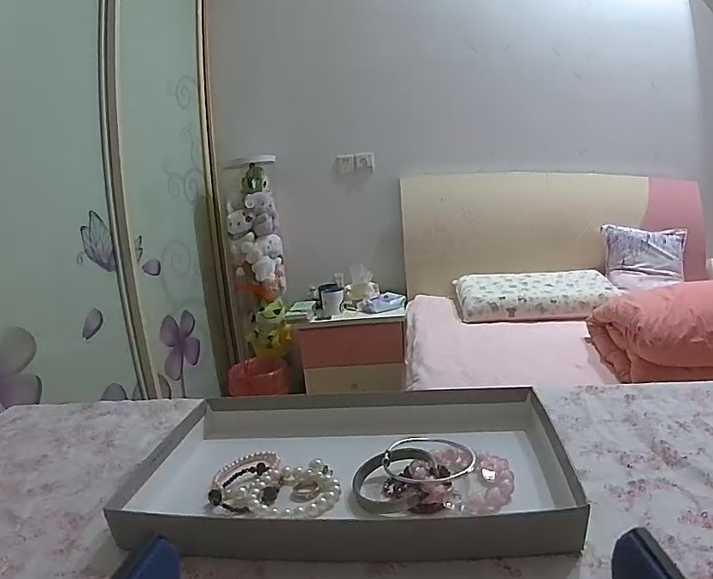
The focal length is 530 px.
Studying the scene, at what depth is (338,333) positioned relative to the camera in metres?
2.207

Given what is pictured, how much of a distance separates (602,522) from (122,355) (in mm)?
1656

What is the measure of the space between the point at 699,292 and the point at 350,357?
55.40 inches

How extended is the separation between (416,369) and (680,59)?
2.165 metres

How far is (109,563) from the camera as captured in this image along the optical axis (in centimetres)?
30.6

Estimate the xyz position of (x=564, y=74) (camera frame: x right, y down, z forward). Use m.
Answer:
(0.962, -1.080, 2.259)

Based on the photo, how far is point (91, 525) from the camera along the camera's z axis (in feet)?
1.161

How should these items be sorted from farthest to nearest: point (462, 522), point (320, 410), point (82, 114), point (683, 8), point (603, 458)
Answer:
1. point (683, 8)
2. point (82, 114)
3. point (320, 410)
4. point (603, 458)
5. point (462, 522)

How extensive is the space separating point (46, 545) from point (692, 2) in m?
3.212

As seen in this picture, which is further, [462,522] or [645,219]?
[645,219]

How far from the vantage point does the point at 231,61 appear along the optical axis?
2.416 meters

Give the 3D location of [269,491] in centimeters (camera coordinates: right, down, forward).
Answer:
(-6.8, 15.1, 37.6)

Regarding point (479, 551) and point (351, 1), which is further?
point (351, 1)

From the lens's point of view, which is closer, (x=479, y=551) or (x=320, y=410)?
(x=479, y=551)

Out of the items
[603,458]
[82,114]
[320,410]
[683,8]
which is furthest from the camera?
[683,8]

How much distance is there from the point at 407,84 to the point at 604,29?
1042 mm

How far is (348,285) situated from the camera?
95.72 inches

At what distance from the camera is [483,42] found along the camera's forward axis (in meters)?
2.283

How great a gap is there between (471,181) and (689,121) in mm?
1222

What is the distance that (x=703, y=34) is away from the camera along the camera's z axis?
2.115 metres

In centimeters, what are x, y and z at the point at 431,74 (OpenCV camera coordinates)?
(33.0, -103.2, 233.9)

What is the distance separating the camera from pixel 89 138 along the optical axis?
1519 mm

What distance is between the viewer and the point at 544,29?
7.341 feet
